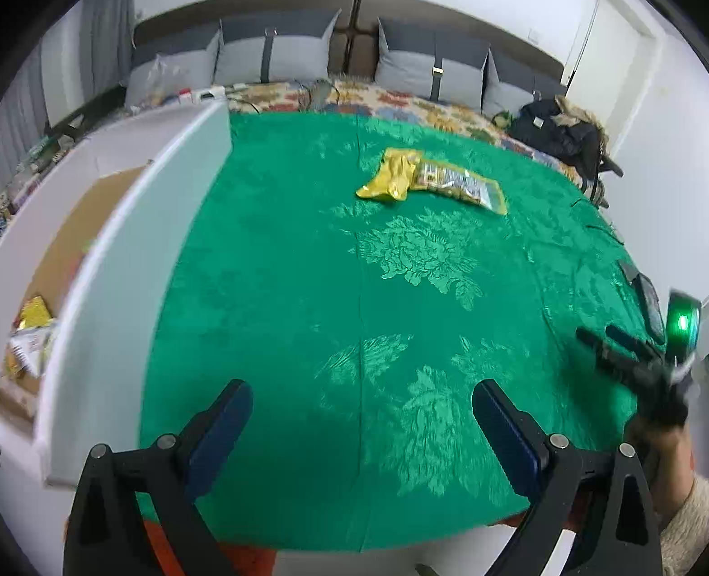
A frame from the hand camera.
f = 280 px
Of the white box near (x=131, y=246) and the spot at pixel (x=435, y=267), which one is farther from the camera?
Probably the spot at pixel (x=435, y=267).

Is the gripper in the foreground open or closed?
The gripper is open.

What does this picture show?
A robot gripper reaches over a bed-like surface covered with a shiny green floral cloth, with two snack-like packages on it and a white open box at the left.

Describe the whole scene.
A green cloth with a floral pattern covers a wide surface, and a yellow package and a clear-and-yellow package lie together near its far side. An open white box with a few packages inside stands on the left, while grey cushions line the headboard at the back and dark clothing lies at the back right. Black gripper fingers are in the foreground, and a hand holding another black gripper-like device with a green light is at the right.

